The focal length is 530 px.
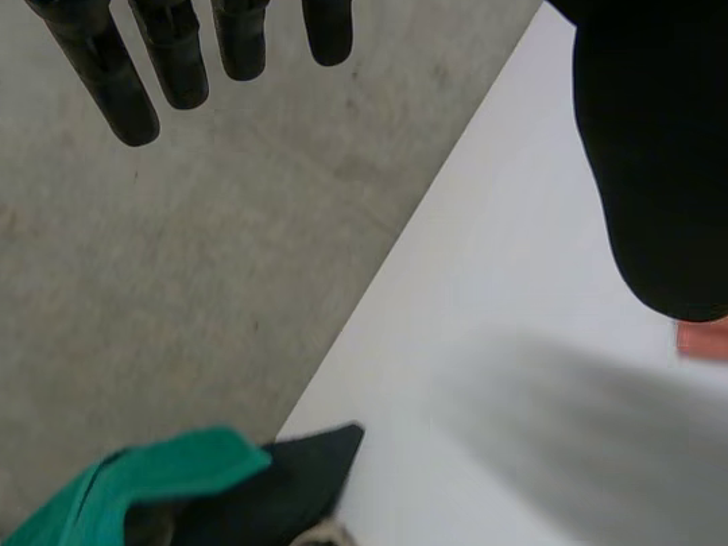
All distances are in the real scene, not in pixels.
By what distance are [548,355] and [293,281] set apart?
40.1 centimetres

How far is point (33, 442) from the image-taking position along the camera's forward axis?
60.4cm

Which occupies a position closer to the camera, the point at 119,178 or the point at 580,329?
the point at 580,329

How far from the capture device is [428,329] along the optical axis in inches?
19.60

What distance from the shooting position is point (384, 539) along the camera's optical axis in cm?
37.7

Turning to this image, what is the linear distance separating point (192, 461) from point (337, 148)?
1.438 ft

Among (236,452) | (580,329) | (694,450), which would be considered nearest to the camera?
(694,450)

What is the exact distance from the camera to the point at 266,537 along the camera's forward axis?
39.4 centimetres

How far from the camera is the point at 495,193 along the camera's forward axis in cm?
53.8

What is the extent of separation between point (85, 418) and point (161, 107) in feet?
1.255

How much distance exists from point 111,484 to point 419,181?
53.2 centimetres

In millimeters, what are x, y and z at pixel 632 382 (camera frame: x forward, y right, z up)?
(283, 141, -57)

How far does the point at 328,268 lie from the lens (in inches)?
27.50

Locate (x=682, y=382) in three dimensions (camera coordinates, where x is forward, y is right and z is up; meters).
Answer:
(0.260, 0.154, -0.053)

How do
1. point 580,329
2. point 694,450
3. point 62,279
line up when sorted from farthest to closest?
1. point 62,279
2. point 580,329
3. point 694,450

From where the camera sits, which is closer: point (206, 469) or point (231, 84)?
point (206, 469)

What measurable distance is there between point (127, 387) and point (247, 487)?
0.933 feet

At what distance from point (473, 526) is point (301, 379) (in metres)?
0.410

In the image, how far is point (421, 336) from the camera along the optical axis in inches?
19.85

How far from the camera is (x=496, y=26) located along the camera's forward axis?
74.4cm

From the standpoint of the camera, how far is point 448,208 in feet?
2.051

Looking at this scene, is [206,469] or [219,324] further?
[219,324]

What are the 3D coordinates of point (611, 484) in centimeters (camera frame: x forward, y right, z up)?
(26.1, 12.0, -10.3)
